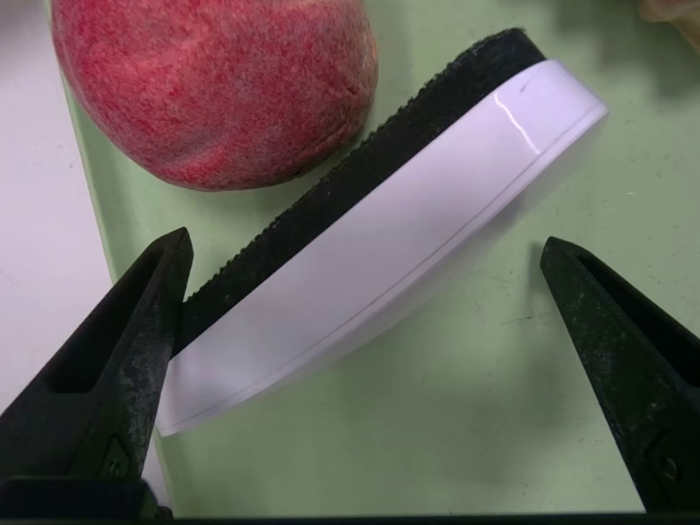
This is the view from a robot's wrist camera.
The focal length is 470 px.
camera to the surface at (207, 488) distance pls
20.5cm.
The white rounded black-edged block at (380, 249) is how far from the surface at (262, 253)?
2.8cm.
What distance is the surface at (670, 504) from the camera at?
7.8cm.
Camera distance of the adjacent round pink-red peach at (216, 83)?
8.2cm.
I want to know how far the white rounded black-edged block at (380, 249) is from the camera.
8.8cm.
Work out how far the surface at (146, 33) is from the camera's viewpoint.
7.7cm.
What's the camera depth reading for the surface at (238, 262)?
10.6cm.
